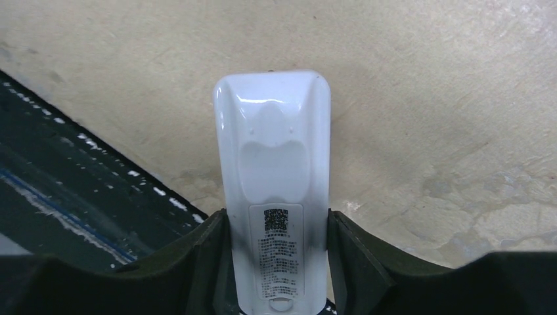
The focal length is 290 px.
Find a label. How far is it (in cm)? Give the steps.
Location: (277, 218)
Endpoints: (254, 251), (302, 251)
Apparent size = 302 - 254 = 48 px
Physical size ~ 2.2 cm
Depth = focal length * physical size / apparent size = 290 * 2.2 / 48 = 13.3 cm
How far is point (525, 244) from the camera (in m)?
0.163
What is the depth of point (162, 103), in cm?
17.0
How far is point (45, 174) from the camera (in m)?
0.194
